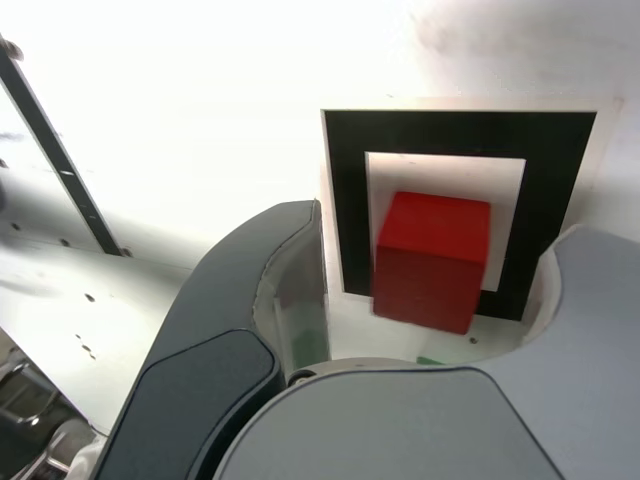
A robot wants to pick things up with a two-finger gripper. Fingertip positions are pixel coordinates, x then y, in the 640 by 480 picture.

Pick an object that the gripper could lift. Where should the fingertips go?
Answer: [[363, 236], [507, 259]]

